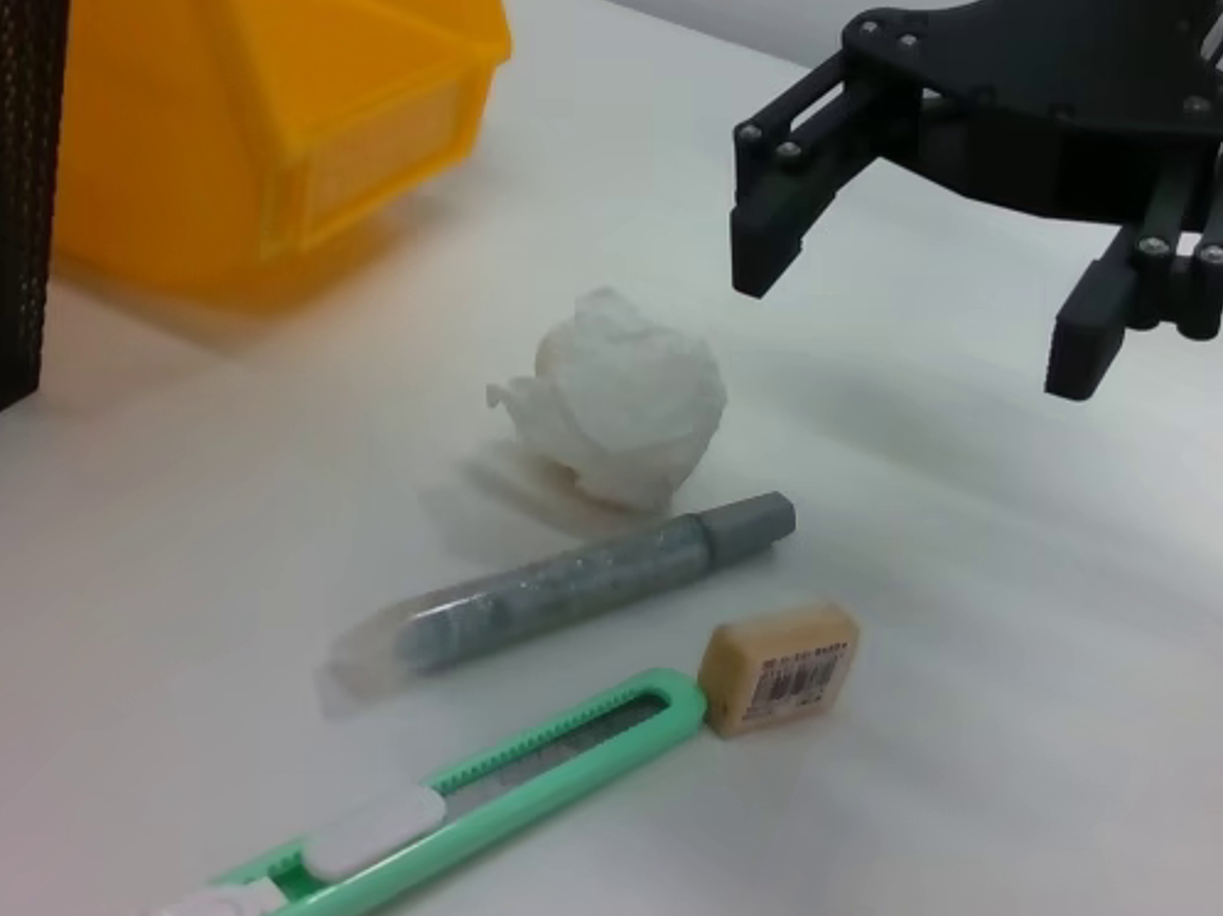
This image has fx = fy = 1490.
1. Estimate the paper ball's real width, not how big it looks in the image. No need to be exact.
2 inches.
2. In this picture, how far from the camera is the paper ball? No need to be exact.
14 inches.
